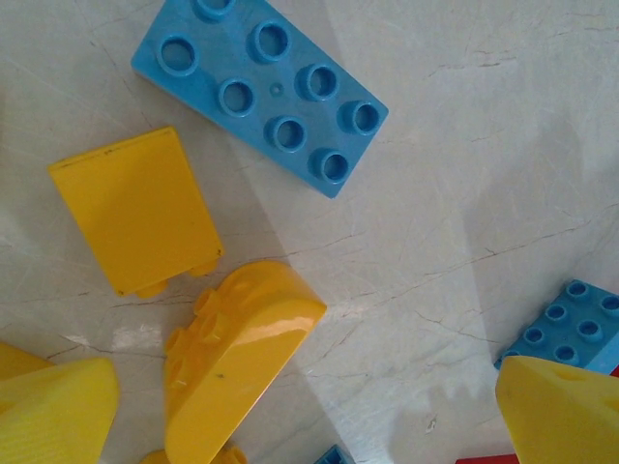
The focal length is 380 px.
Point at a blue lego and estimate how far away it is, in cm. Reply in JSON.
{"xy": [228, 57], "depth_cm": 9.1}
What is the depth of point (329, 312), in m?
0.147
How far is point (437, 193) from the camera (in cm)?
15.0
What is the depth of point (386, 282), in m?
0.153
